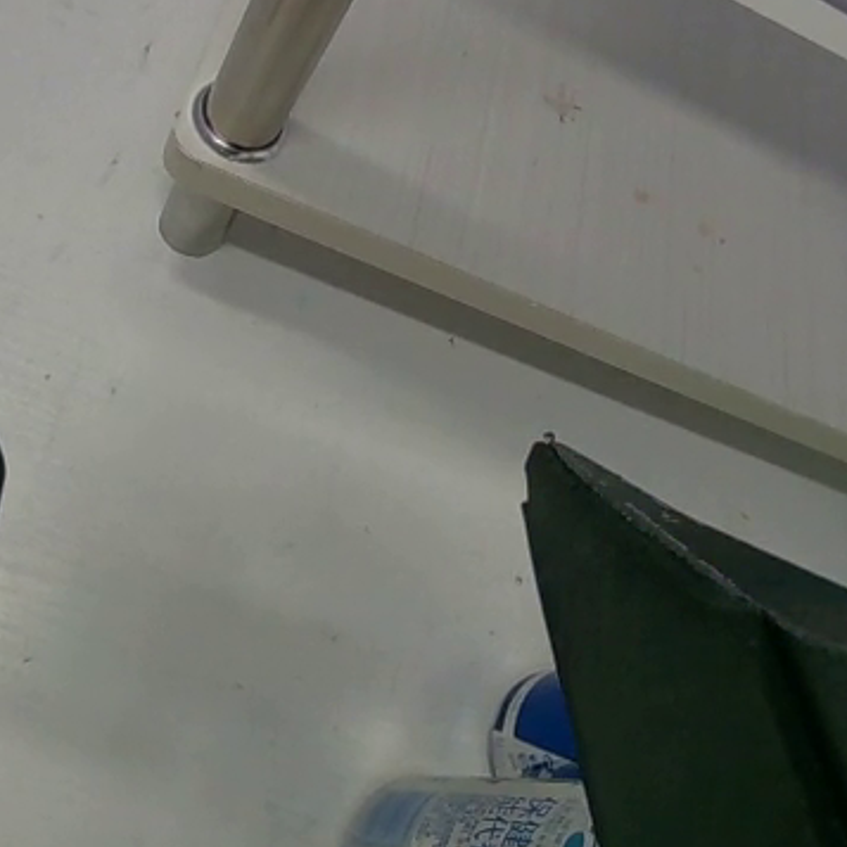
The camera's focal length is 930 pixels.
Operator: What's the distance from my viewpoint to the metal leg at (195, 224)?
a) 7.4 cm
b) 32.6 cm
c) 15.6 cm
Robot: b
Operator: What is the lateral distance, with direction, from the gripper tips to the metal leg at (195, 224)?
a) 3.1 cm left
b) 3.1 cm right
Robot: a
